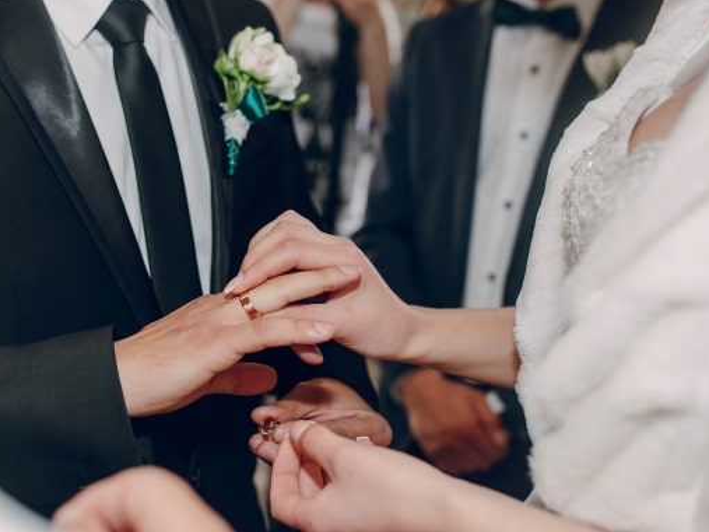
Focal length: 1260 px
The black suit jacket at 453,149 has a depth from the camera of 156 cm.
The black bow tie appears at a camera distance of 154 cm.
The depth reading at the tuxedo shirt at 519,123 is 154 cm.
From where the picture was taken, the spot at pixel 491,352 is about 115 cm away.
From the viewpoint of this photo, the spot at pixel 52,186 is 109 cm away.
